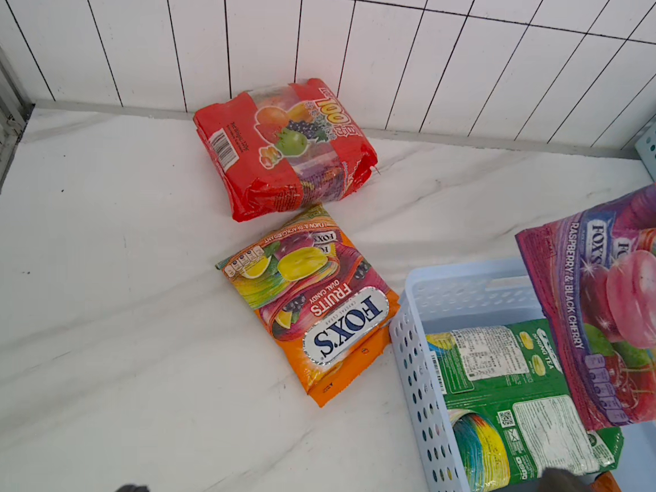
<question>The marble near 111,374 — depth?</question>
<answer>around 12.8 inches</answer>
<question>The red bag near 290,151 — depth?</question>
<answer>around 15.5 inches</answer>
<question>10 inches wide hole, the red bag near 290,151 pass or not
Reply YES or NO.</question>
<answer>YES</answer>
